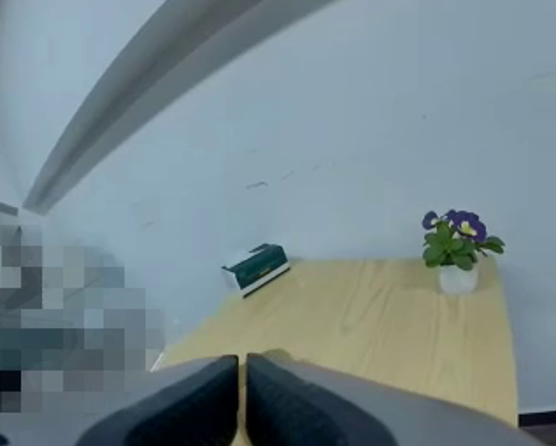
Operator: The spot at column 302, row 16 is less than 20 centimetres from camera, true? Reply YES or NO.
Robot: NO
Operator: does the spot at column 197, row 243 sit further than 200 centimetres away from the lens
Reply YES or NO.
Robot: NO
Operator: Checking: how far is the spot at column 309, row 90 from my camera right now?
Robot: 58.1 centimetres
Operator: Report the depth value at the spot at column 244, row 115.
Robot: 67.6 centimetres
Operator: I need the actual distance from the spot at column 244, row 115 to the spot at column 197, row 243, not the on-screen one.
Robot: 49.9 centimetres
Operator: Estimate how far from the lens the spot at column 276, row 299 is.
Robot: 60.1 centimetres
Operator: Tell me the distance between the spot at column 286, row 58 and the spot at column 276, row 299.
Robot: 56.4 centimetres
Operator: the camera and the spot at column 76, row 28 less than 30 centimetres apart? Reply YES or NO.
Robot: NO
